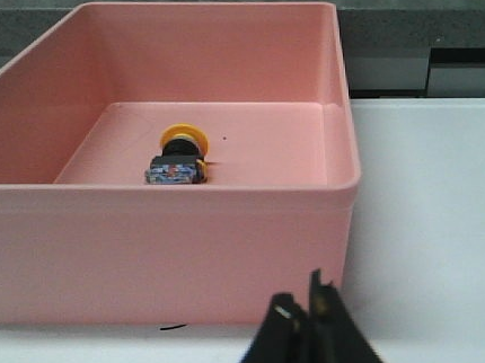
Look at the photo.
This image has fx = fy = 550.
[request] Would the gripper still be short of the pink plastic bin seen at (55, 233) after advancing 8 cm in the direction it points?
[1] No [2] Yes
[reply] 2
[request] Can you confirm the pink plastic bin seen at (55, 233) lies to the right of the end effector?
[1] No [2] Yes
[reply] 1
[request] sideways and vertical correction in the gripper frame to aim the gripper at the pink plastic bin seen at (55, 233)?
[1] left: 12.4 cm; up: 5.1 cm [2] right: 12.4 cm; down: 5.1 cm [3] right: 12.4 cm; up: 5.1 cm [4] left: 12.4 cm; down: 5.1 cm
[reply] 4
